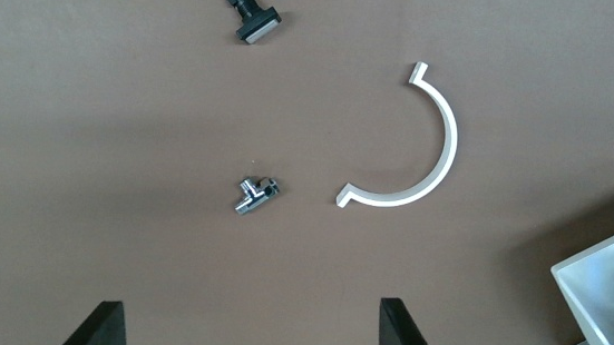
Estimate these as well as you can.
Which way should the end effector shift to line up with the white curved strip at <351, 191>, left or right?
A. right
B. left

A

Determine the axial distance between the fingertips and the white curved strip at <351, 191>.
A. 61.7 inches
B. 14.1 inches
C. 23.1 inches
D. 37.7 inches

B

